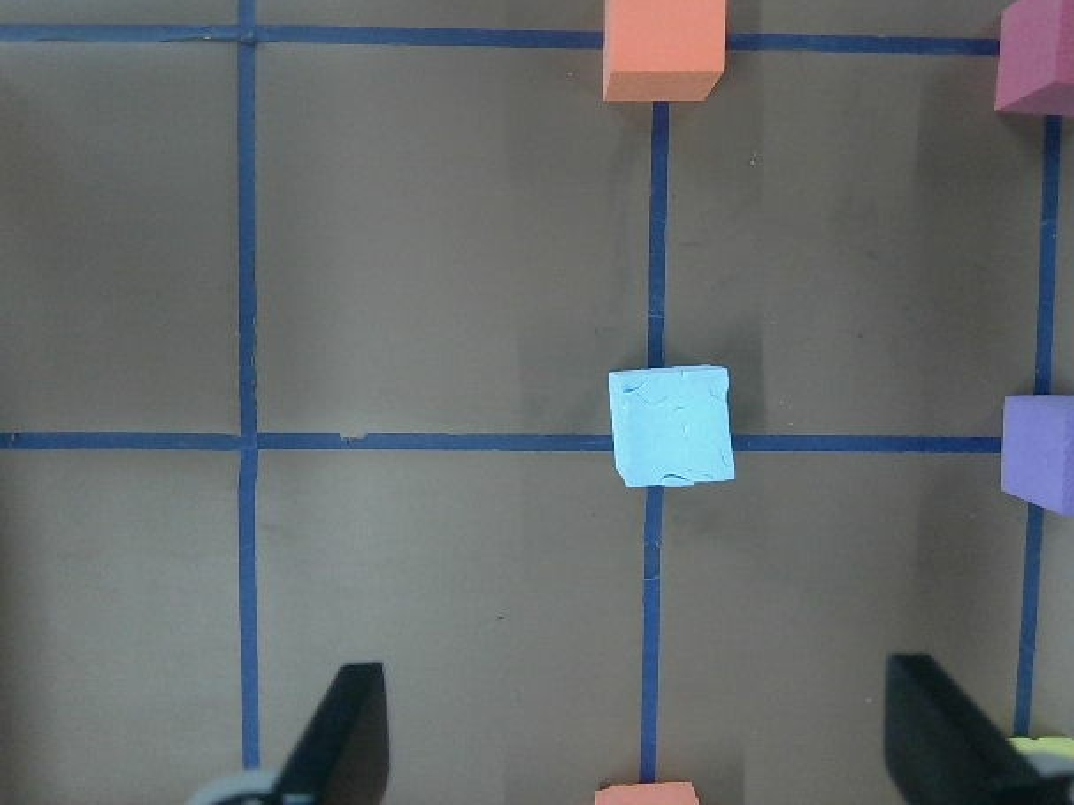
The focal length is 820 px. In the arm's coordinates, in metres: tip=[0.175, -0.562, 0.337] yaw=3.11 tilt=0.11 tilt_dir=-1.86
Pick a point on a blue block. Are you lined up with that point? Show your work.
Blue block: pixel (671, 427)
Going straight down, the gripper lands at: (577, 472)
Offset right in the picture ≈ 0.049 m
Offset up in the picture ≈ 0.031 m
Picture right, in the arm's axes = (cos(yaw), sin(yaw)) = (cos(3.11), sin(3.11)) = (-1.000, 0.032)
Picture up, in the arm's axes = (-sin(yaw), cos(yaw)) = (-0.032, -1.000)
Move = offset right · picture right + offset up · picture up = 0.049 · (-1.000, 0.032) + 0.031 · (-0.032, -1.000) = (-0.050, -0.029) m
Target = tip + move = (0.175, -0.562) + (-0.050, -0.029) = (0.125, -0.591) m
Length of the move = √((-0.050)² + (-0.029)²) = 0.058 m
Lined up (within 0.02 m)? 0.058 ≥ 0.02, so no
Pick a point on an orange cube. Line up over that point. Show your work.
Orange cube: pixel (664, 25)
Going straight down, the gripper lands at: (577, 472)
Offset right in the picture ≈ 0.047 m
Offset up in the picture ≈ 0.239 m
Picture right, in the arm's axes = (cos(yaw), sin(yaw)) = (cos(3.11), sin(3.11)) = (-1.000, 0.032)
Picture up, in the arm's axes = (-sin(yaw), cos(yaw)) = (-0.032, -1.000)
Move = offset right · picture right + offset up · picture up = 0.047 · (-1.000, 0.032) + 0.239 · (-0.032, -1.000) = (-0.055, -0.237) m
Target = tip + move = (0.175, -0.562) + (-0.055, -0.237) = (0.120, -0.799) m
Length of the move = √((-0.055)² + (-0.237)²) = 0.243 m
Lined up already (within 0.02 m)? 0.243 ≥ 0.02, so no
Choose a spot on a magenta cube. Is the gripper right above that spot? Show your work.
Magenta cube: pixel (1062, 43)
Going straight down, the gripper lands at: (577, 472)
Offset right in the picture ≈ 0.257 m
Offset up in the picture ≈ 0.228 m
Picture right, in the arm's axes = (cos(yaw), sin(yaw)) = (cos(3.11), sin(3.11)) = (-1.000, 0.032)
Picture up, in the arm's axes = (-sin(yaw), cos(yaw)) = (-0.032, -1.000)
Move = offset right · picture right + offset up · picture up = 0.257 · (-1.000, 0.032) + 0.228 · (-0.032, -1.000) = (-0.264, -0.220) m
Target = tip + move = (0.175, -0.562) + (-0.264, -0.220) = (-0.089, -0.782) m
Length of the move = √((-0.264)² + (-0.220)²) = 0.344 m
Lined up (within 0.02 m)? 0.344 ≥ 0.02, so no
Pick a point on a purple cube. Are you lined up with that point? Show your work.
Purple cube: pixel (1066, 452)
Going straight down, the gripper lands at: (577, 472)
Offset right in the picture ≈ 0.263 m
Offset up in the picture ≈ 0.012 m
Picture right, in the arm's axes = (cos(yaw), sin(yaw)) = (cos(3.11), sin(3.11)) = (-1.000, 0.032)
Picture up, in the arm's axes = (-sin(yaw), cos(yaw)) = (-0.032, -1.000)
Move = offset right · picture right + offset up · picture up = 0.263 · (-1.000, 0.032) + 0.012 · (-0.032, -1.000) = (-0.263, -0.004) m
Target = tip + move = (0.175, -0.562) + (-0.263, -0.004) = (-0.088, -0.566) m
Length of the move = √((-0.263)² + (-0.004)²) = 0.263 m
Lined up (within 0.02 m)? 0.263 ≥ 0.02, so no
